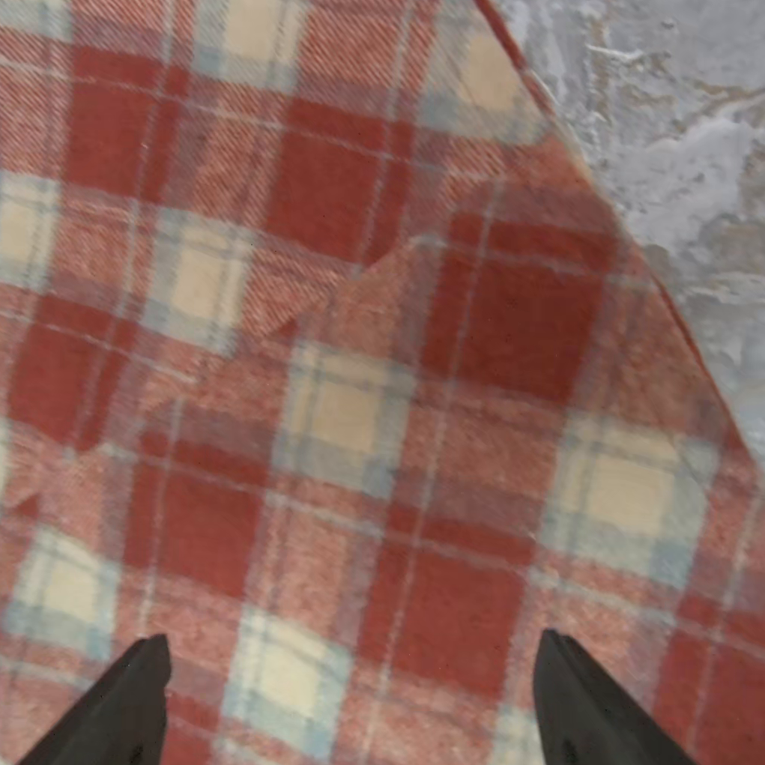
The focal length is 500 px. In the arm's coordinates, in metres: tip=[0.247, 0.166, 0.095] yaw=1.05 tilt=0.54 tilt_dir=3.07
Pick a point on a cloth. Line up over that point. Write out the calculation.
Cloth: pixel (173, 317)
Spot straight below the gripper: (425, 542)
Error right in the picture ≈ -0.095 m
Error up in the picture ≈ 0.075 m
Picture right, in the arm's axes = (cos(yaw), sin(yaw)) = (cos(1.05), sin(1.05)) = (0.498, 0.867)
Picture up, in the arm's axes = (-sin(yaw), cos(yaw)) = (-0.867, 0.498)
Move = error right × picture right + error up × picture up = -0.095 × (0.498, 0.867) + 0.075 × (-0.867, 0.498) = (-0.112, -0.045) m
New position = tip + move = (0.247, 0.166) + (-0.112, -0.045) = (0.135, 0.121) m
Length of the move = √((-0.112)² + (-0.045)²) = 0.121 m
Already lined up (within 0.02 m)? 0.121 ≥ 0.02, so no
